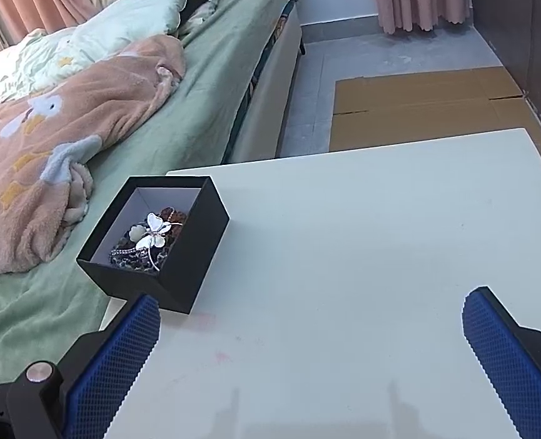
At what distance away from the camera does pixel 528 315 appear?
23.5 cm

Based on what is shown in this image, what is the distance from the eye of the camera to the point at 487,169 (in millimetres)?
341

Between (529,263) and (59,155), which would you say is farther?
(59,155)

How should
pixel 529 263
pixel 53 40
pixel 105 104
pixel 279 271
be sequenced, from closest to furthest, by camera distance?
pixel 529 263 → pixel 279 271 → pixel 105 104 → pixel 53 40

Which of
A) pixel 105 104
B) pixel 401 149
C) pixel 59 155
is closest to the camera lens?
pixel 401 149

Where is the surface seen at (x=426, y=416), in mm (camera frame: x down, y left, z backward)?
(136, -100, -220)

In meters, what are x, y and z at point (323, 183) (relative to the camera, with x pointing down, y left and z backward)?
(-0.038, -0.055, -0.401)

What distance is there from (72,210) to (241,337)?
0.318m

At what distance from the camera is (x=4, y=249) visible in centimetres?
42.0

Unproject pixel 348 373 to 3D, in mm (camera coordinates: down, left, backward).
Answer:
(113, -53, -260)

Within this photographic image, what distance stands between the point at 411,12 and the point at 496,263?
5.142 ft

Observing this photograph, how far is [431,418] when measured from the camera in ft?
0.713

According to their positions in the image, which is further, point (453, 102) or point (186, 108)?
point (453, 102)

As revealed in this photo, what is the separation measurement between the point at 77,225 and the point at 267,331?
1.060 ft

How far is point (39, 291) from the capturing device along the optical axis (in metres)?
0.405

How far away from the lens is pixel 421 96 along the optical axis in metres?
1.219

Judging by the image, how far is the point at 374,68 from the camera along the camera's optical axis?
4.701ft

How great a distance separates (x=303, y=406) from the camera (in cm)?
25.2

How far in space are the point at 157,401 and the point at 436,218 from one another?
289 mm

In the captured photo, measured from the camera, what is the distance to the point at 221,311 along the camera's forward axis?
12.92 inches

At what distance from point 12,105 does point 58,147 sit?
1.993 ft

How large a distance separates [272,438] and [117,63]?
0.691 meters

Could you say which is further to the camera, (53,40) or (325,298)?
(53,40)
